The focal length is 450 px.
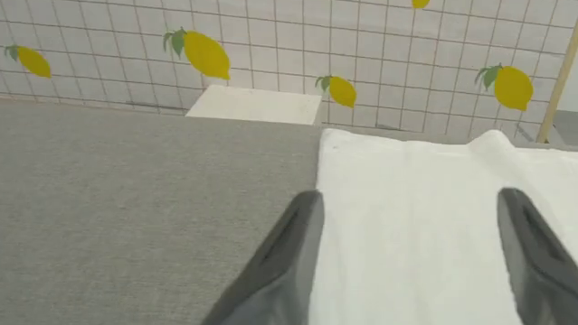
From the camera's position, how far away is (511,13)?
694mm

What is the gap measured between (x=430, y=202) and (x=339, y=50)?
1.863 feet

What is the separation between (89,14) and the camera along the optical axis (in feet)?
2.841

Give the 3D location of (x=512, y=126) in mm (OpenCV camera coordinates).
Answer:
(427, -72, 801)

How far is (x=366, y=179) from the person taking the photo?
0.998 ft

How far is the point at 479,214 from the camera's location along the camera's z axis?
0.268m

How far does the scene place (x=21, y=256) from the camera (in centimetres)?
26.5

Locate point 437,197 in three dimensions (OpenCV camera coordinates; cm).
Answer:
(9.7, 2.3, 28.4)

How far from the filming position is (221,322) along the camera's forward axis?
77 mm

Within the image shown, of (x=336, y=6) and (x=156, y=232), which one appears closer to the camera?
(x=156, y=232)

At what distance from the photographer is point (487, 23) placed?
71.4 centimetres

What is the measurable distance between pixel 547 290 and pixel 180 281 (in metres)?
0.200

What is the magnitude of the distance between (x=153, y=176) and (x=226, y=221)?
7.0cm

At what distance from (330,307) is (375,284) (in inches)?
1.09

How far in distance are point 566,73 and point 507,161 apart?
21.75 inches

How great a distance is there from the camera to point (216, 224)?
0.904ft

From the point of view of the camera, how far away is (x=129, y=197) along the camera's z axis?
0.300 metres

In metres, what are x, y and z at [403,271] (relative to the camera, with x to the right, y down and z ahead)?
(0.061, 0.059, 0.234)

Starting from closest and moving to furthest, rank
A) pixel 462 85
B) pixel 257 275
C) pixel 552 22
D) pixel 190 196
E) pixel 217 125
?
1. pixel 257 275
2. pixel 190 196
3. pixel 217 125
4. pixel 552 22
5. pixel 462 85

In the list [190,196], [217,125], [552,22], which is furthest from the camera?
[552,22]

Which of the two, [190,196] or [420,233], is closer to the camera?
[420,233]

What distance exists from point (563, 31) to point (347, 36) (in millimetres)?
375
